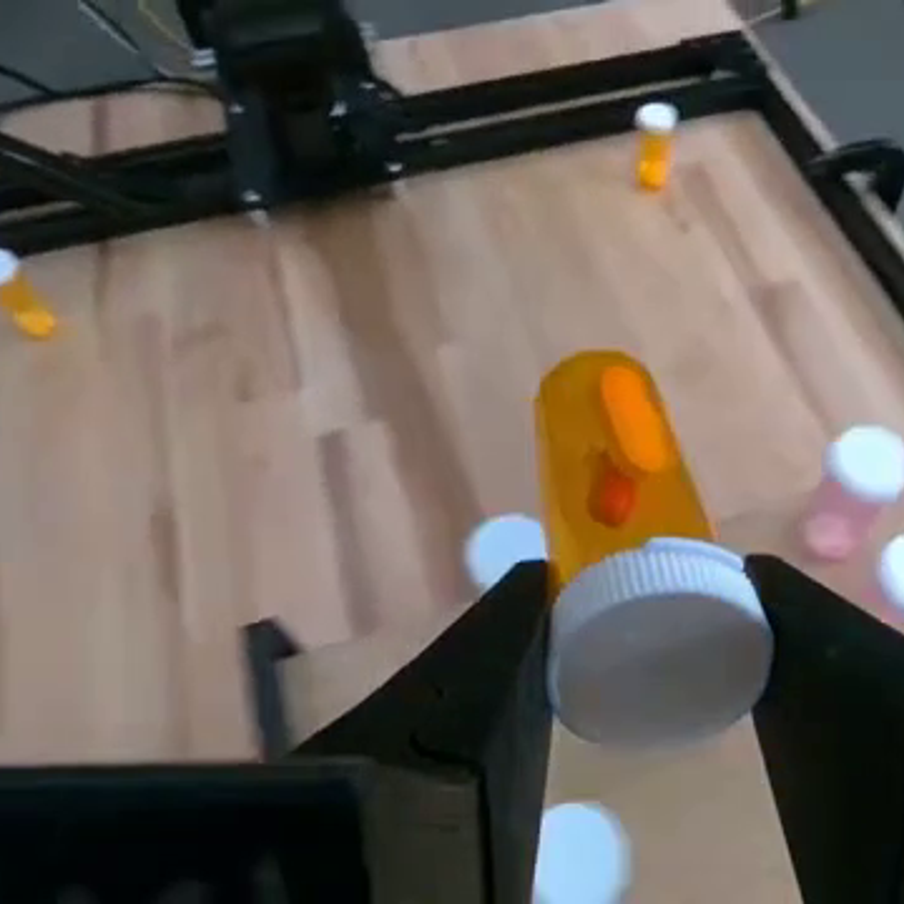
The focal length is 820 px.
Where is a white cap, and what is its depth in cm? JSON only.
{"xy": [656, 624], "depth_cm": 8.8}
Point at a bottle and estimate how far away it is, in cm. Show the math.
Location: (870, 455)
Edges: (825, 471), (878, 513)
Apparent span = sqrt((878 - 825)^2 + (513 - 471)^2) = 68 px
Real span: about 2.3 cm
Distance = focal length * real span / apparent span = 820 * 2.3 / 68 = 27.7 cm
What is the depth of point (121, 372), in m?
0.54
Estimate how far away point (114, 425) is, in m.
0.52
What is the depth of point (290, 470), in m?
0.50
